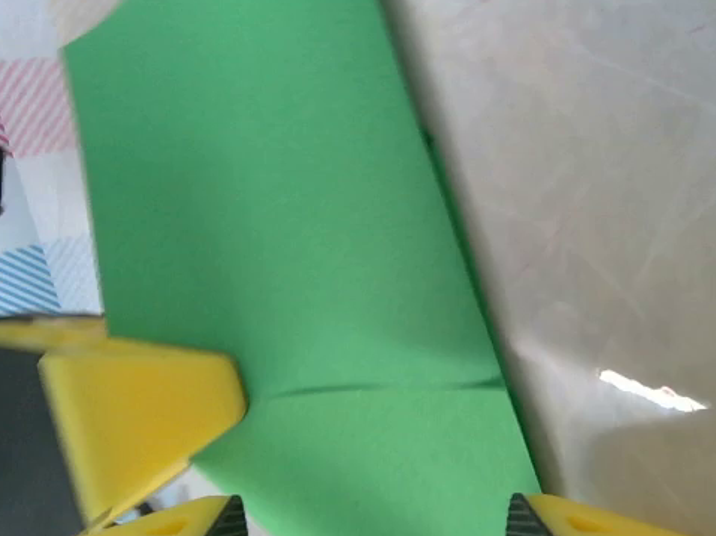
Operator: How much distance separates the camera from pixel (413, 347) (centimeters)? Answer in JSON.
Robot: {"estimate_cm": 10.7}
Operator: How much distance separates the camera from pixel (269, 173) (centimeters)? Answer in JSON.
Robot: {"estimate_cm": 12.0}
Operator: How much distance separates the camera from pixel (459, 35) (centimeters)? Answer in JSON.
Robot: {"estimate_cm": 8.8}
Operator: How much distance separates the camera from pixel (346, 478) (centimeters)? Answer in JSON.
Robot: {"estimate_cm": 12.3}
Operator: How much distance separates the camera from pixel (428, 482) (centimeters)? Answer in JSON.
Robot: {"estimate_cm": 11.1}
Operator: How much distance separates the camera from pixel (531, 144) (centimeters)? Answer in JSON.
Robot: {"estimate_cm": 8.3}
